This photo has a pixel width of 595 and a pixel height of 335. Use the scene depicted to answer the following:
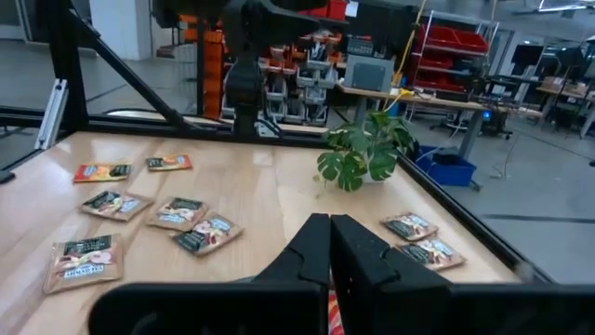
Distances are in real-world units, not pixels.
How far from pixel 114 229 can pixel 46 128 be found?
13.66 inches

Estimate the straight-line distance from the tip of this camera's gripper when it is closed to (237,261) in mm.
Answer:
275

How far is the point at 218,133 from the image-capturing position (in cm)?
70.2

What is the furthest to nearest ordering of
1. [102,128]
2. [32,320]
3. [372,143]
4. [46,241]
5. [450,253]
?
[102,128] → [372,143] → [450,253] → [46,241] → [32,320]

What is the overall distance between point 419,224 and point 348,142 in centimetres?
19.2

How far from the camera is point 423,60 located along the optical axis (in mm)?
4319

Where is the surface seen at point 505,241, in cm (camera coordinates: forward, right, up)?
(43.7, 30.3, -10.6)

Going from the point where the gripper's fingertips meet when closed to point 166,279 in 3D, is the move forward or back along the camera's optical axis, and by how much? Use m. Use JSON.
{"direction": "forward", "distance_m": 0.206}

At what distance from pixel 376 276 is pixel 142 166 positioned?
567mm

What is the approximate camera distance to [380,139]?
56.6 cm

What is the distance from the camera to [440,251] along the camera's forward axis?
0.418m

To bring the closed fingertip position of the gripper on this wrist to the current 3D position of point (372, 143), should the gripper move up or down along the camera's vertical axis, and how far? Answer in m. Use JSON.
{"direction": "up", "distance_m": 0.064}

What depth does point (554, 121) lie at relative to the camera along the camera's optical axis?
472.1 cm

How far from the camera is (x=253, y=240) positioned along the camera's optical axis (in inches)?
15.56

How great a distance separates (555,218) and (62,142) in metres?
3.199

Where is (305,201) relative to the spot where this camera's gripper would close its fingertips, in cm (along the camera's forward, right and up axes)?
(39.6, 0.1, -3.6)

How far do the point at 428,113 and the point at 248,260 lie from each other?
5005 millimetres

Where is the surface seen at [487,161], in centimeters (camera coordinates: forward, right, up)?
(356.8, 225.7, 8.9)

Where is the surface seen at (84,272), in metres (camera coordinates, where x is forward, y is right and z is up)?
(0.305, -0.220, -0.106)

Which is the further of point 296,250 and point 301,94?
point 301,94

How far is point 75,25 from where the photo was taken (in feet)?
1.882

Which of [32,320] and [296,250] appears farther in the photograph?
[32,320]

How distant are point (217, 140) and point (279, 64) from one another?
165.4 centimetres

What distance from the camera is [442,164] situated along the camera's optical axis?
280.1 centimetres

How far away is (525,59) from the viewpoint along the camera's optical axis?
4423 millimetres

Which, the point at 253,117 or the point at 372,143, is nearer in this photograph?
the point at 372,143

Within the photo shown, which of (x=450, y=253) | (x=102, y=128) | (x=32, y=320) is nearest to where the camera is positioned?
(x=32, y=320)
